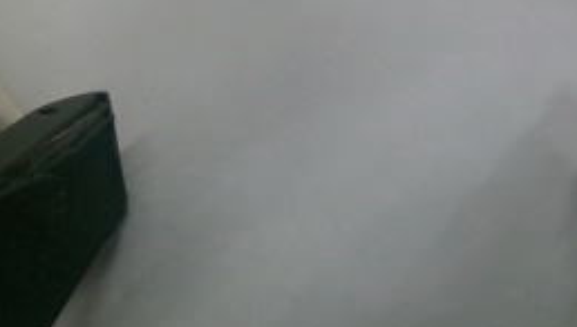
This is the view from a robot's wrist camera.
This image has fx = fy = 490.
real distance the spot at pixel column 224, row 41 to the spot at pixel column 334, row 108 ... 1 inch
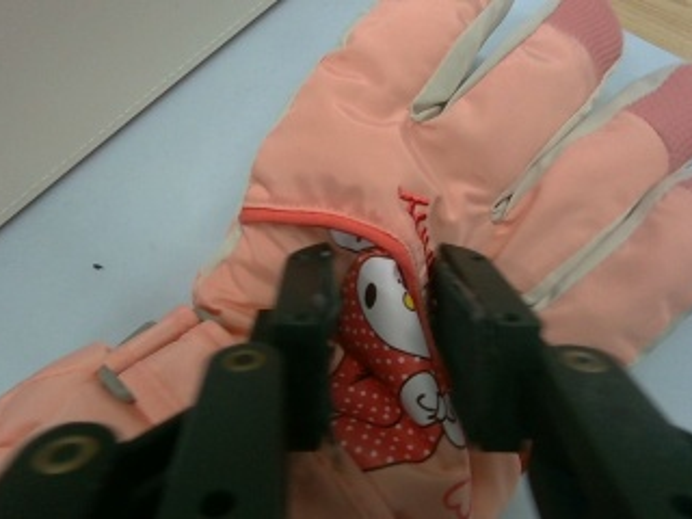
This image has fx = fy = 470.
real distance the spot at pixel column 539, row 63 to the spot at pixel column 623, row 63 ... 2 inches
